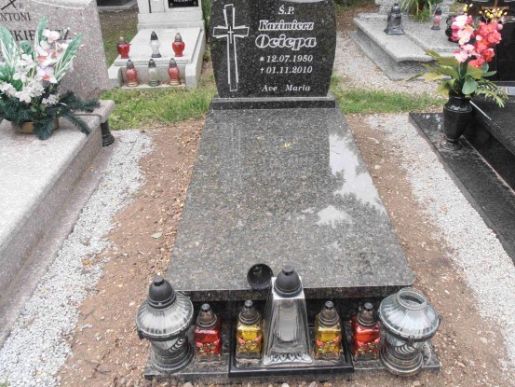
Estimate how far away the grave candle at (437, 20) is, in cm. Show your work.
Opposite edges: (439, 7), (435, 30)
True size ~ 26.9 cm
Size in pixels = sqrt((439 - 435)**2 + (30 - 7)**2) = 23 px
Focal length ~ 520 px
Depth = focal length * true size / size in pixels = 520 * 26.9 / 23 = 608.2 cm
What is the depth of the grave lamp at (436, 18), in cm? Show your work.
Opposite edges: (439, 7), (435, 30)
True size ~ 26.6 cm
Size in pixels = sqrt((439 - 435)**2 + (30 - 7)**2) = 23 px
Depth = focal length * true size / size in pixels = 520 * 26.6 / 23 = 601.4 cm
